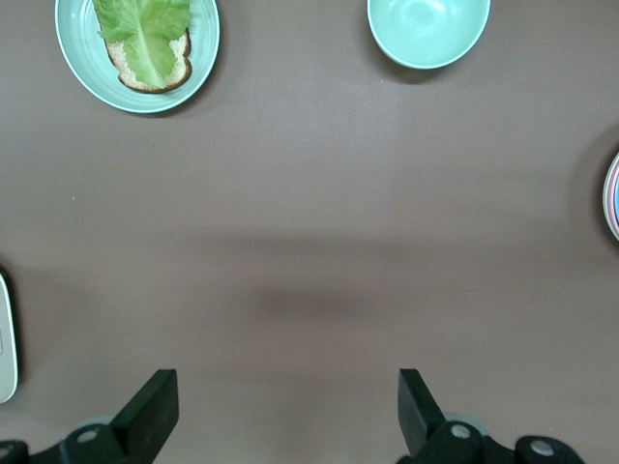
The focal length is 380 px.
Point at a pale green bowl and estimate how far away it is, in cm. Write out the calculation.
Pixel: (428, 29)
Endpoints: (372, 34), (480, 34)
Apparent size = 480 − 372 = 108 px
True size ≈ 12.0 cm
Depth = focal length × true size / apparent size = 380 × 12.0 / 108 = 42.2 cm
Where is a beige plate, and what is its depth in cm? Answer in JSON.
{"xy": [5, 338], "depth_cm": 53.9}
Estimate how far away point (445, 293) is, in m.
0.53
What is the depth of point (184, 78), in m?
0.47
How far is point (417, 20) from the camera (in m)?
0.45
